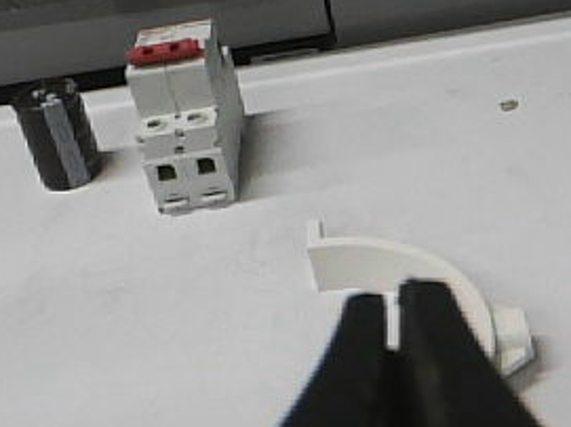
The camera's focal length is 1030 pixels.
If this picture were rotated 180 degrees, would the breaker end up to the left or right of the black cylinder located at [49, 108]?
left
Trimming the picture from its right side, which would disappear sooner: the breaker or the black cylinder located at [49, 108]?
the breaker
